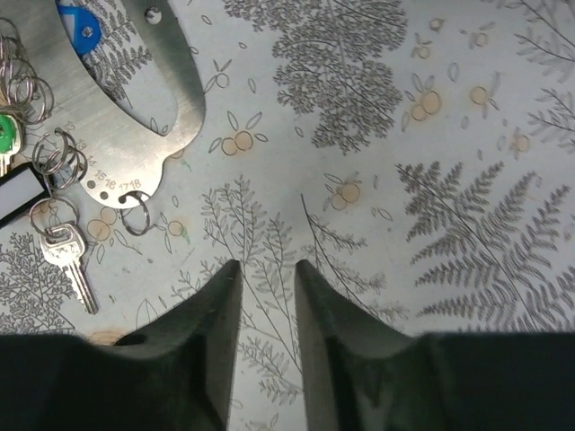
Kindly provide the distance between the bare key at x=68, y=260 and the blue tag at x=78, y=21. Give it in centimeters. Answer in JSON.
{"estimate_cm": 12.3}

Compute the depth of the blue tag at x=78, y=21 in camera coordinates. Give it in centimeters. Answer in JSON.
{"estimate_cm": 18.7}

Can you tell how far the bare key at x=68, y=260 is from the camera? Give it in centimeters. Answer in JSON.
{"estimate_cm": 20.6}

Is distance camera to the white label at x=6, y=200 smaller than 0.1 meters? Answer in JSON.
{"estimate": false}

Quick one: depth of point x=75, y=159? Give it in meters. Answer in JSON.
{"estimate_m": 0.197}

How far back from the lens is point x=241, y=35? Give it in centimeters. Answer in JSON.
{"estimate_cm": 19.1}

